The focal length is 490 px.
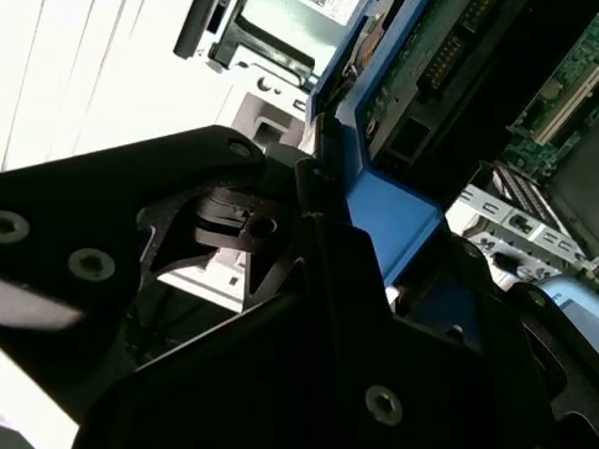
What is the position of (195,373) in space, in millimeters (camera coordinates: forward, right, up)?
(67, -14, -20)

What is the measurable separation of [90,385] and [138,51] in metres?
0.46

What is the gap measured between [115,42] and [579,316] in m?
0.59

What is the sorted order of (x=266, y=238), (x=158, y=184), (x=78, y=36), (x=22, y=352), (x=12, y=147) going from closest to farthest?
(x=22, y=352) → (x=158, y=184) → (x=266, y=238) → (x=78, y=36) → (x=12, y=147)

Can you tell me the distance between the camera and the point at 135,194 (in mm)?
85

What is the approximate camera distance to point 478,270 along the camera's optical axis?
117 millimetres

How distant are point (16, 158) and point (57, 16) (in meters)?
0.17

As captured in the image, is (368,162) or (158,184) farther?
(368,162)

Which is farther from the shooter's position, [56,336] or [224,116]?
[224,116]

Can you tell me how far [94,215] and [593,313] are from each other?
24.34 inches

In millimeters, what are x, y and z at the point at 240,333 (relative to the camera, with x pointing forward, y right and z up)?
(75, -9, -16)

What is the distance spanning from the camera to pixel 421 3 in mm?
137

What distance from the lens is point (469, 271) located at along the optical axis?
0.374 ft

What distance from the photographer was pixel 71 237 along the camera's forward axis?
7.3cm

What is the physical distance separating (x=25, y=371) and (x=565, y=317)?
11.1cm

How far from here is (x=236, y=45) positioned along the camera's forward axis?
288mm

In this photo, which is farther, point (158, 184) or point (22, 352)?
point (158, 184)

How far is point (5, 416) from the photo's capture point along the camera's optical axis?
0.07m

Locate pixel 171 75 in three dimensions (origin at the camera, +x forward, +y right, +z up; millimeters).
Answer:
(476, -124, 145)

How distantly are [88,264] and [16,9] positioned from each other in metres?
0.49

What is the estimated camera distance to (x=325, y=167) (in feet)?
0.40

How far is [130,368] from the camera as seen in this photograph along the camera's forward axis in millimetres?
71

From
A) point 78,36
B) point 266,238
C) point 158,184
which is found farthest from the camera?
point 78,36
